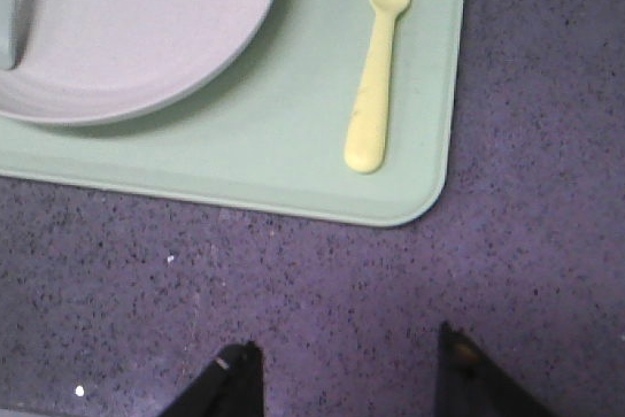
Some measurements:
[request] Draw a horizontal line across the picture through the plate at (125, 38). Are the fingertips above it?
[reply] No.
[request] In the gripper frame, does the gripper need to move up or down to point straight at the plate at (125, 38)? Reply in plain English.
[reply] To aim directly at the plate at (125, 38), the end effector must shift, in its own frame, up.
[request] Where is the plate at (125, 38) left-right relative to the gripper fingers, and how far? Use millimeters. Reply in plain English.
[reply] Measured left/right from the fingertips, the plate at (125, 38) sits 133 mm to the left.
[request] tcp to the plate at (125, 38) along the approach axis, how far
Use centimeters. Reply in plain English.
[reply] Along the tool axis, the plate at (125, 38) sits beyond the tool tip by 26.6 cm.
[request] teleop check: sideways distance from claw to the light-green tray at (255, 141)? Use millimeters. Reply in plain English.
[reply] The left/right gap between the gripper fingers and the light-green tray at (255, 141) measures 51 mm to the left.
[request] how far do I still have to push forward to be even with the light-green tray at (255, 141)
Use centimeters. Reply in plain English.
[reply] Moving straight along its axis, the tool tip reaches the level of the light-green tray at (255, 141) after 22.4 cm.
